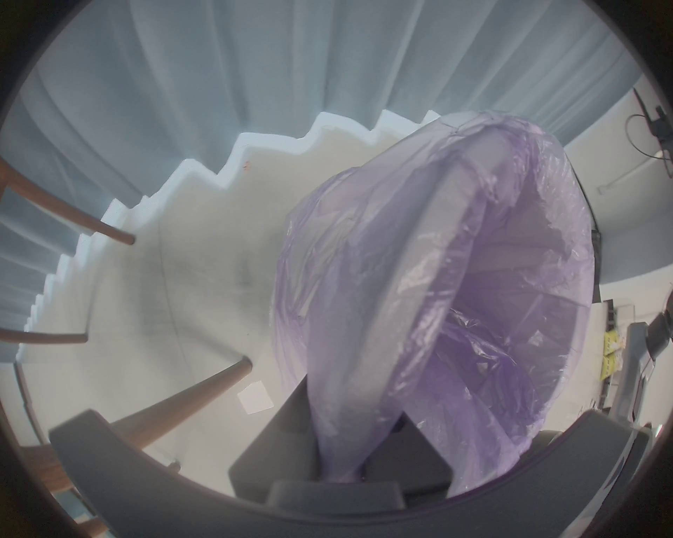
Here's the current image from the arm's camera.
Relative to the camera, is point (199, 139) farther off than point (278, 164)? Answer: no
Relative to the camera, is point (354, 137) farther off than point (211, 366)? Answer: yes
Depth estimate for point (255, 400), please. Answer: around 10.8 in
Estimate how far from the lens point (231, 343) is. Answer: around 11.4 in
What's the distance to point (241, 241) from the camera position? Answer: around 13.1 in
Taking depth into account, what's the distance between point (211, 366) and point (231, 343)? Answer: around 2.7 in
